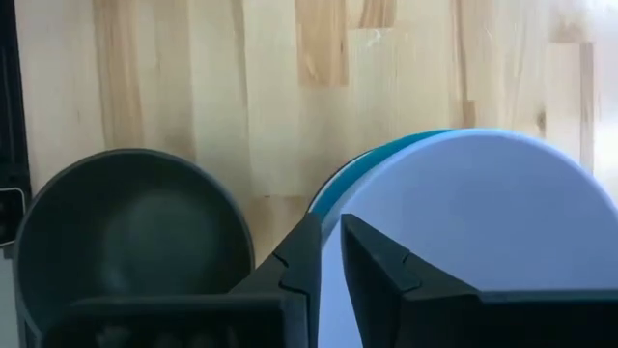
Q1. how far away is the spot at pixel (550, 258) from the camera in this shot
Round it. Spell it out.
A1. Fifteen centimetres

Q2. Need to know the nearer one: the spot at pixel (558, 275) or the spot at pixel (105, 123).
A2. The spot at pixel (558, 275)

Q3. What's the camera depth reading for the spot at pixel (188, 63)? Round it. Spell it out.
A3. Twenty-six centimetres

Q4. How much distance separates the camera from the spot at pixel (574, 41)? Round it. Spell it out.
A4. Twenty-eight centimetres

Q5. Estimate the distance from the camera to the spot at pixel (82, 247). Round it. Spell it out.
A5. Twenty-three centimetres

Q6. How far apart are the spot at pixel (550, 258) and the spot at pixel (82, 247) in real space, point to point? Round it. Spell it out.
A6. Twenty-nine centimetres

